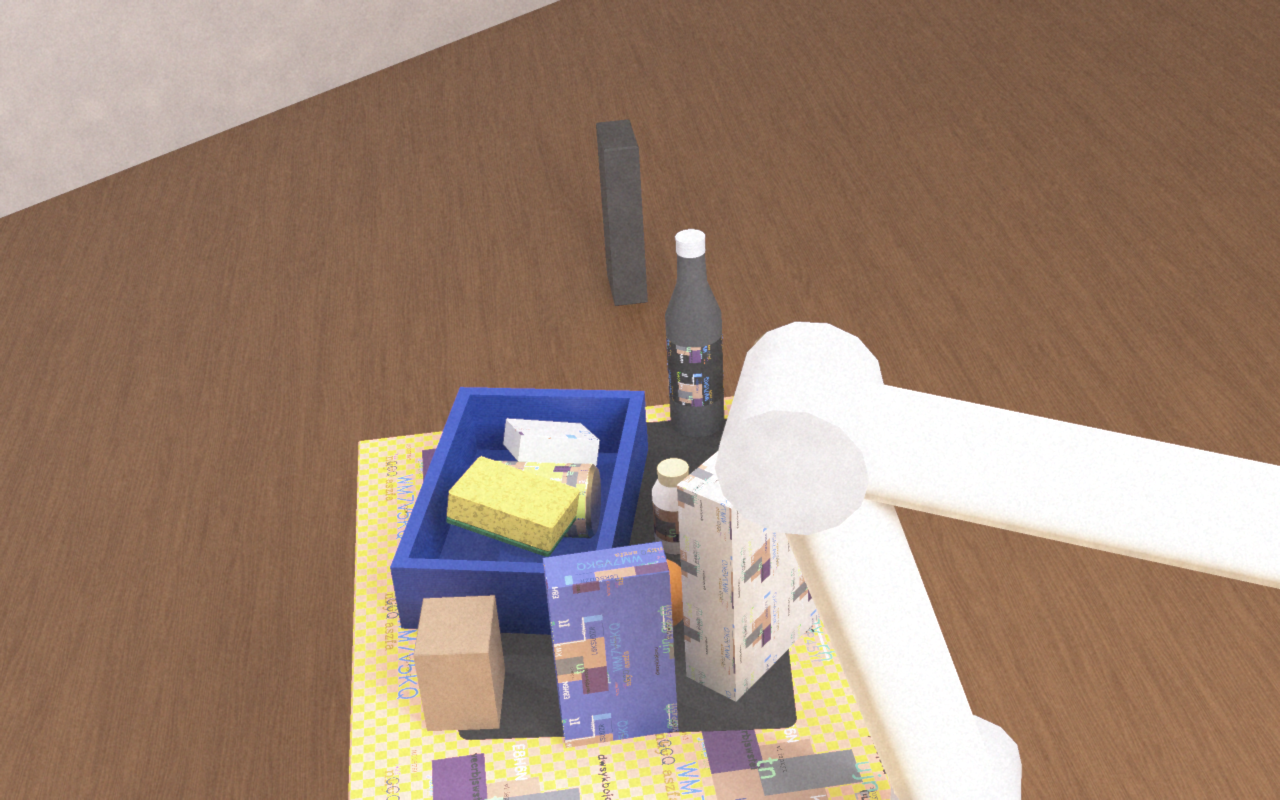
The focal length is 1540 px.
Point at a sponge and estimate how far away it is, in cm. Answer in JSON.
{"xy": [513, 506], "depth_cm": 143.4}
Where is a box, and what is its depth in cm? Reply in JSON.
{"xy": [460, 663], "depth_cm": 129.5}
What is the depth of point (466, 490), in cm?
144.5
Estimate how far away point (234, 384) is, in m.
3.535
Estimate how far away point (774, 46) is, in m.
5.104
